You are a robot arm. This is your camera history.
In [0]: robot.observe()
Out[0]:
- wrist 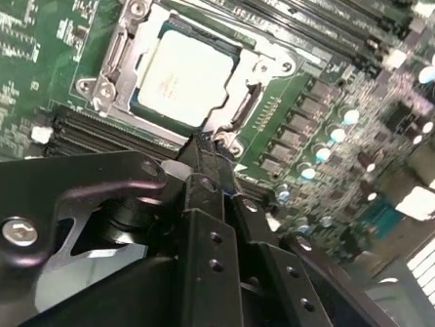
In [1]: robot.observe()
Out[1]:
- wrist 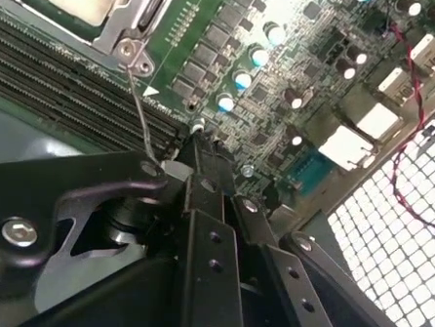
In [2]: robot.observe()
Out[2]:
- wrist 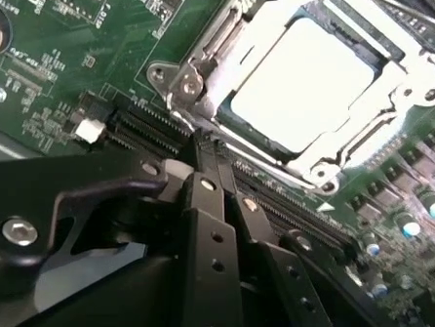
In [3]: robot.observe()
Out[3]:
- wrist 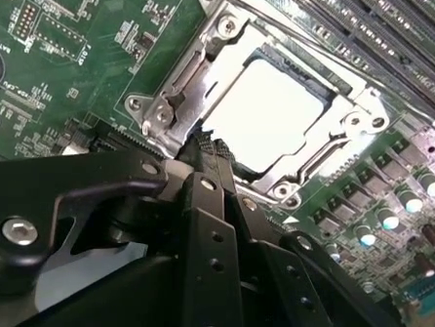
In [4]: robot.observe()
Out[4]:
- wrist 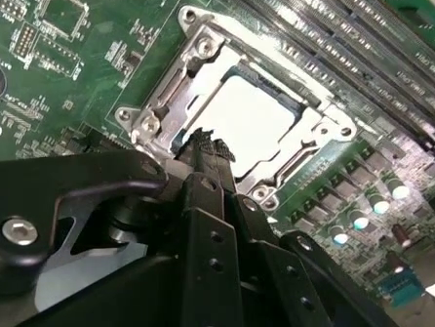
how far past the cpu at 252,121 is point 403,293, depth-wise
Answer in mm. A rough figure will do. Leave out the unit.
66
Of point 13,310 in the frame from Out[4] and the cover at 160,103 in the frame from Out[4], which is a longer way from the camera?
cover at 160,103 in the frame from Out[4]
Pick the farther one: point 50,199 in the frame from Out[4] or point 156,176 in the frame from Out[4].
point 156,176 in the frame from Out[4]
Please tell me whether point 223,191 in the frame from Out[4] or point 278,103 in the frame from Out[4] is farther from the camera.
point 278,103 in the frame from Out[4]
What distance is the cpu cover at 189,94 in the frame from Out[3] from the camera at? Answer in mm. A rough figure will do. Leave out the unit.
163
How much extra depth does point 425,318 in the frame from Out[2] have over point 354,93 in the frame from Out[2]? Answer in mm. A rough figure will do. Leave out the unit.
67
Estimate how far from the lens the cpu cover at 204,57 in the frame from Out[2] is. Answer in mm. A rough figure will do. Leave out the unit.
146
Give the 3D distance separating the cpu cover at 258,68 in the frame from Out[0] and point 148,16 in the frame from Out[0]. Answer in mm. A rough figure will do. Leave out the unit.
60
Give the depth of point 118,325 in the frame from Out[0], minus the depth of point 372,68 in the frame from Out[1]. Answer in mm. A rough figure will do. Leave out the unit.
-142
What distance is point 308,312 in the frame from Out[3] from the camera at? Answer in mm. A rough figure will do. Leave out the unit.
81
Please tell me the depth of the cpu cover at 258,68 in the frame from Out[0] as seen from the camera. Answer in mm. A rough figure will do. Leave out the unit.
204
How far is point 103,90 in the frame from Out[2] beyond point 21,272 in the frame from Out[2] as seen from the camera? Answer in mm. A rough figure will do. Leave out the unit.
93
